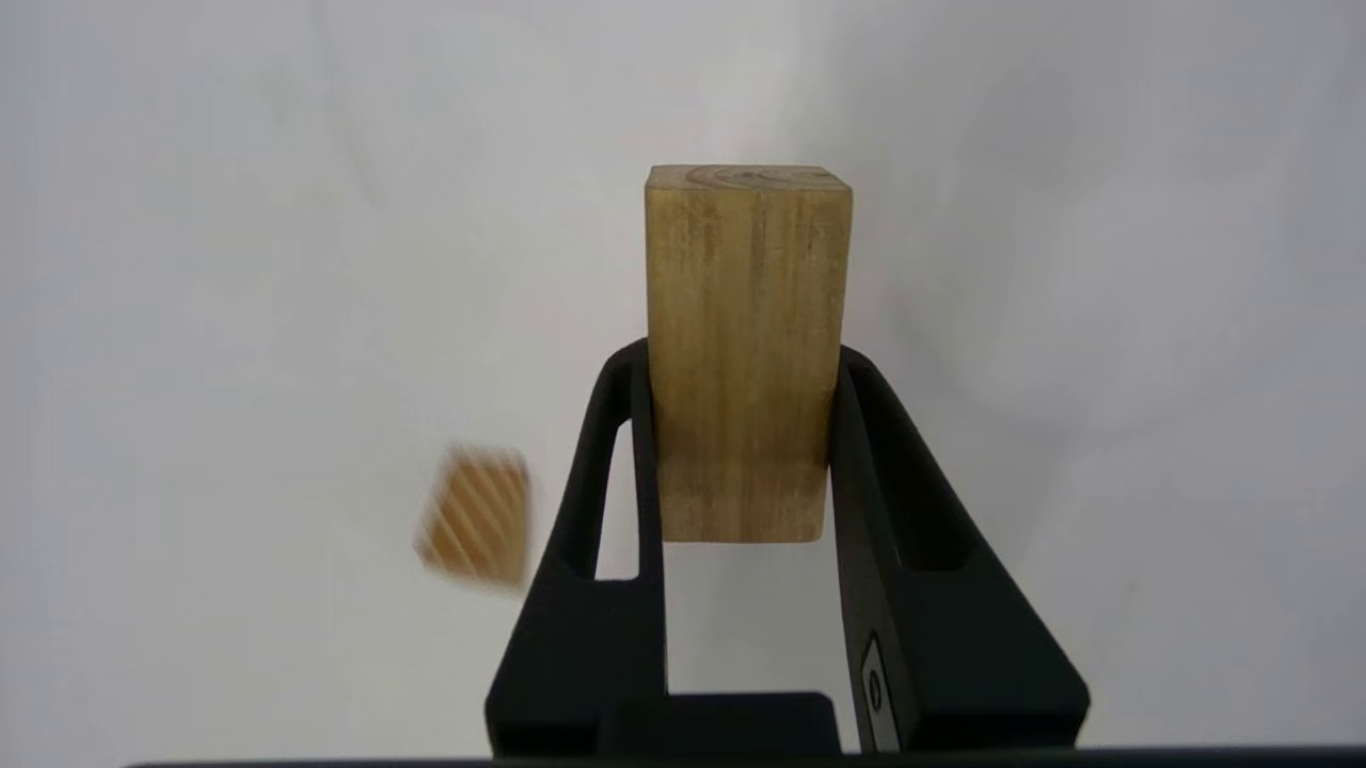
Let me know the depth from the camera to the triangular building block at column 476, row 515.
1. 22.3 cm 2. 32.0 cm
1.
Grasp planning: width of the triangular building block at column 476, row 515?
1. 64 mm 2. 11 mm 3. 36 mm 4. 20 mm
3.
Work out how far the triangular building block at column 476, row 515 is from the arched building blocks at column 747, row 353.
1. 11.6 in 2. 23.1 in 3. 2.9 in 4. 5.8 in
4.
